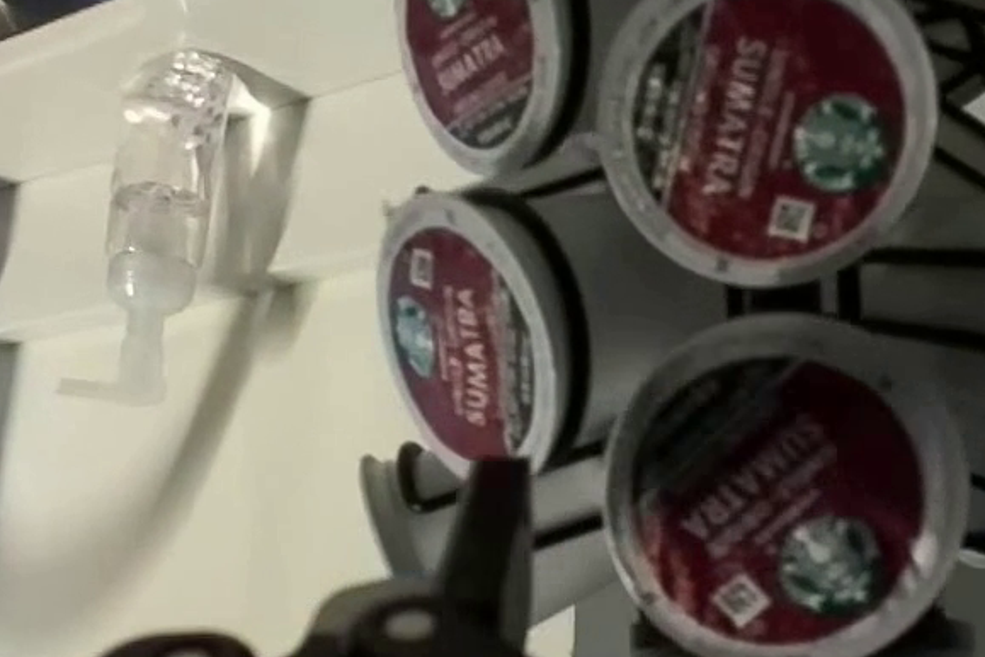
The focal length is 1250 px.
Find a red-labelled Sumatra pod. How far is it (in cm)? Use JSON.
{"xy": [791, 509], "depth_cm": 16.8}
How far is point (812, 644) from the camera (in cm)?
17.1
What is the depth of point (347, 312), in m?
0.677
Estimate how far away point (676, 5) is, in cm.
18.1
